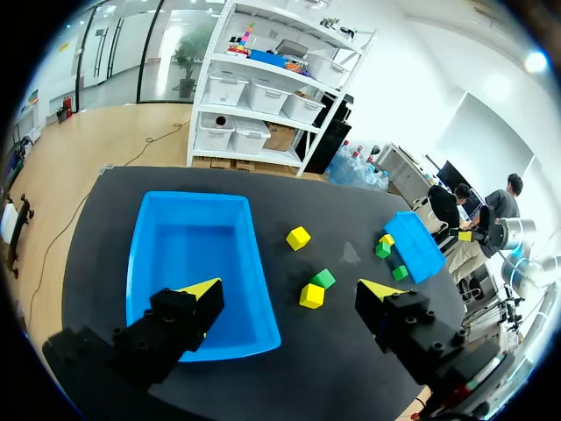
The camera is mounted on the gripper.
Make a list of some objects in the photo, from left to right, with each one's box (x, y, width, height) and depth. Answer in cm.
- large blue plastic tray: [126, 191, 154, 171]; 26.8 cm
- white plastic storage bin: [195, 113, 40, 38]; 127.7 cm
- white plastic storage bin: [208, 71, 41, 35]; 105.2 cm
- white plastic storage bin: [232, 117, 39, 37]; 138.7 cm
- white plastic storage bin: [248, 78, 44, 37]; 118.7 cm
- white plastic storage bin: [282, 93, 44, 32]; 136.9 cm
- yellow cube: [286, 226, 25, 25]; 34.0 cm
- yellow cube: [299, 283, 26, 26]; 26.8 cm
- white plastic storage bin: [306, 54, 44, 35]; 111.5 cm
- green cube: [309, 268, 27, 21]; 29.6 cm
- plastic water bottle: [326, 140, 25, 35]; 194.5 cm
- green cube: [375, 242, 16, 17]; 42.6 cm
- small blue plastic tray: [385, 211, 60, 72]; 41.4 cm
- green cube: [392, 266, 16, 15]; 39.7 cm
- white chair: [413, 197, 35, 39]; 161.8 cm

